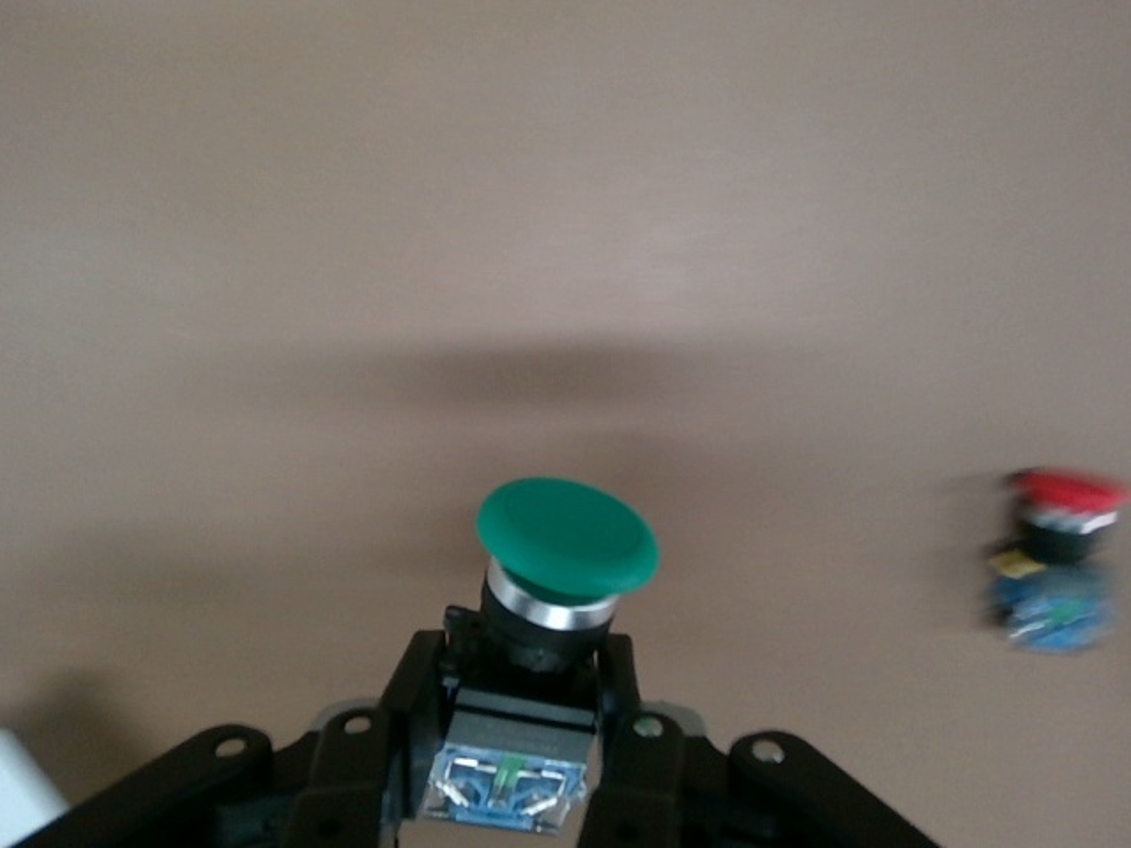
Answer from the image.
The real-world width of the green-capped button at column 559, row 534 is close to 4cm.
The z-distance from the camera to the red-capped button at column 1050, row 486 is 30cm.
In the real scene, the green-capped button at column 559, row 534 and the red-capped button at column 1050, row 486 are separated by 27cm, point to point.
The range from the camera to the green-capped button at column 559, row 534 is 14cm.
